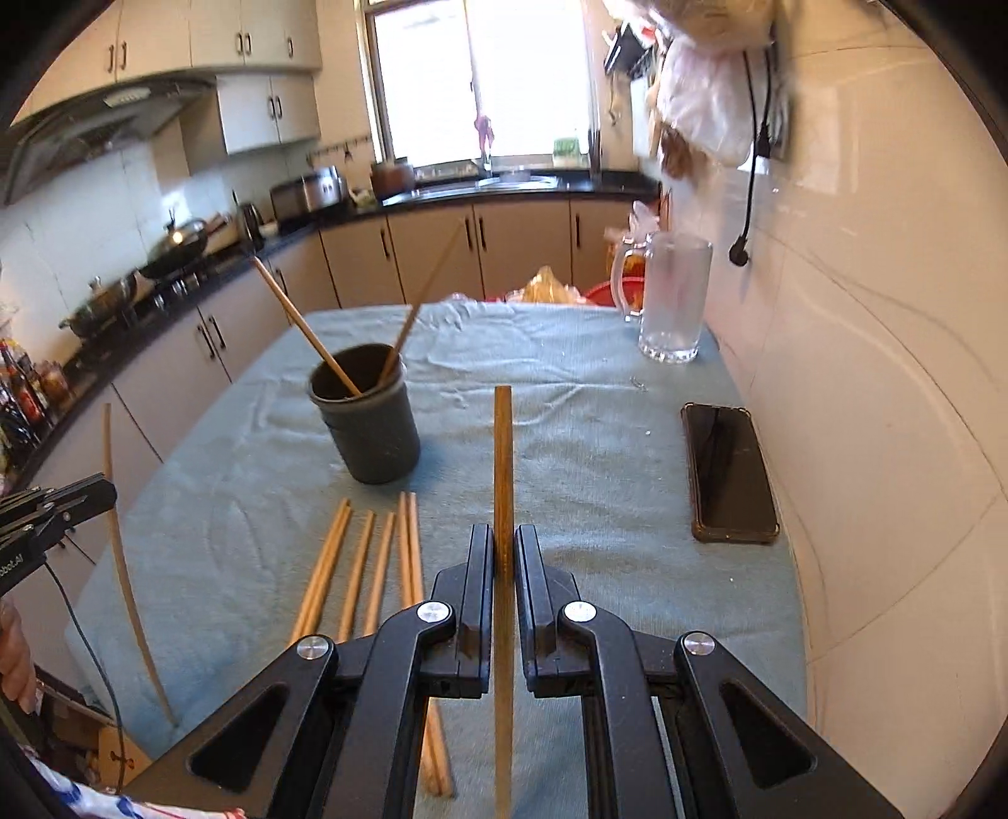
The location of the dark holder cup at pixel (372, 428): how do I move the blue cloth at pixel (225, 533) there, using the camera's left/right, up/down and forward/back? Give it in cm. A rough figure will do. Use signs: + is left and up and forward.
(-16, +10, -1)

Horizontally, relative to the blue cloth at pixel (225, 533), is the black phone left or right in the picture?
right

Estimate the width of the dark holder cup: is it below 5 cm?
no

